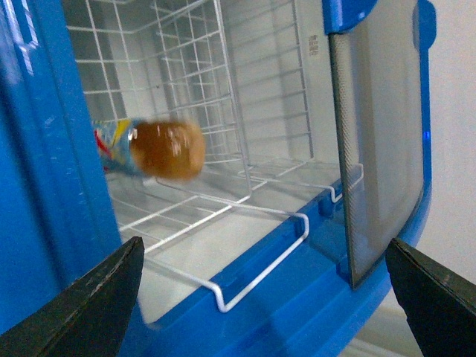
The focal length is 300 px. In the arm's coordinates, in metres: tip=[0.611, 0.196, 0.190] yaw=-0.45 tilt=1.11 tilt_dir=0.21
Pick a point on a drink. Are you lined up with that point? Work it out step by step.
Drink: at (152, 148)
Going straight down, the gripper lands at: (96, 229)
Error right in the picture ≈ 0.117 m
Error up in the picture ≈ 0.066 m
Picture right, in the arm's axes = (cos(yaw), sin(yaw)) = (cos(-0.45), sin(-0.45)) = (0.900, -0.435)
Picture up, in the arm's axes = (-sin(yaw), cos(yaw)) = (0.435, 0.900)
Move = error right × picture right + error up × picture up = 0.117 × (0.900, -0.435) + 0.066 × (0.435, 0.900) = (0.134, 0.009) m
New position = tip + move = (0.611, 0.196) + (0.134, 0.009) = (0.745, 0.205) m
Length of the move = √(0.134² + 0.009²) = 0.134 m
Lined up (within 0.02 m)? 0.134 ≥ 0.02, so no
